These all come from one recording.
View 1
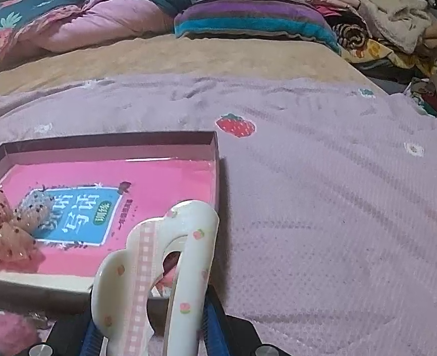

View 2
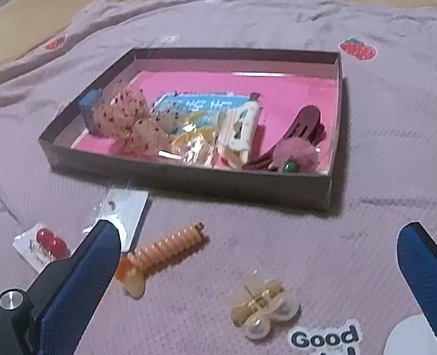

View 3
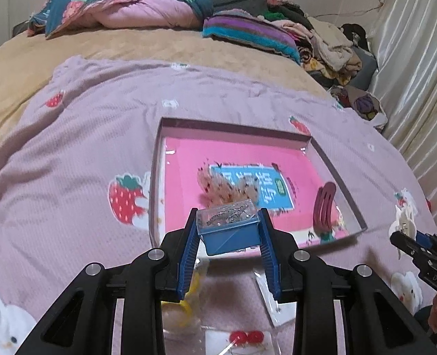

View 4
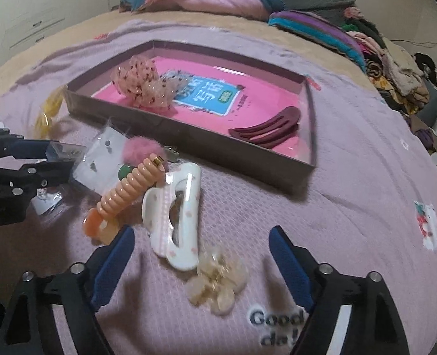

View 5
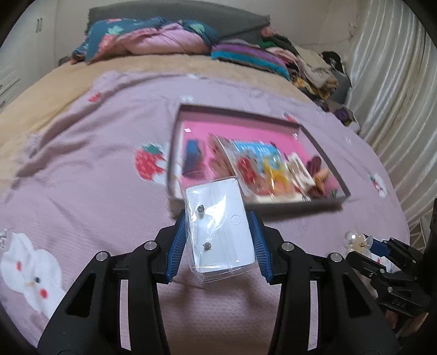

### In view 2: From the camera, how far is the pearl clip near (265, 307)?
22.4 cm

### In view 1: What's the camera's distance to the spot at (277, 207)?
29.8 cm

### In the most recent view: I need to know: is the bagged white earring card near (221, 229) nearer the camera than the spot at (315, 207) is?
Yep

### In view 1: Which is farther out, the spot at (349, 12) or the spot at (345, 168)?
The spot at (349, 12)

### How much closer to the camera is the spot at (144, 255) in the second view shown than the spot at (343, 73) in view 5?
106.7 cm

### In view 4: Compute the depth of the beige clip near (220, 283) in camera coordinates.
11.0 cm

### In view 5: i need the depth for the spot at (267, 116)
36.4 cm

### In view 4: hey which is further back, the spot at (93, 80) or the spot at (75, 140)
The spot at (93, 80)

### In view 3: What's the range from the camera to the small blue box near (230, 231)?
10.1 cm

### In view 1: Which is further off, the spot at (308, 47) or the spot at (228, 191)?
The spot at (308, 47)

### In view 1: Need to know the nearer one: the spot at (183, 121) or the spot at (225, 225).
The spot at (225, 225)

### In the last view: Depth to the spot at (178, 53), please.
96.5 cm

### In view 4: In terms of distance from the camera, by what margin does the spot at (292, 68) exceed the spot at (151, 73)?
16.0 cm

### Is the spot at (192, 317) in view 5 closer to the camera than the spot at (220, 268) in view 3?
Yep

